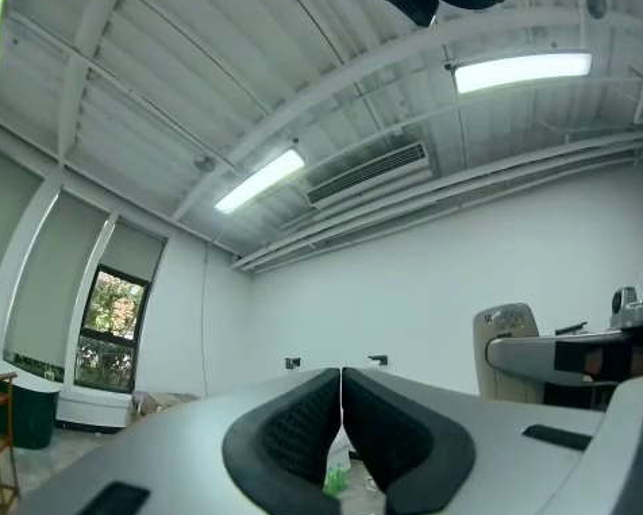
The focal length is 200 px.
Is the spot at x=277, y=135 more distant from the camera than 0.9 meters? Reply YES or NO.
YES
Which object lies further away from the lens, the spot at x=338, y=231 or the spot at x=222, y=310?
the spot at x=222, y=310
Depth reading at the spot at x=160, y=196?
2.64 meters
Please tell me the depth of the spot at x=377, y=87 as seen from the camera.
1.44 meters
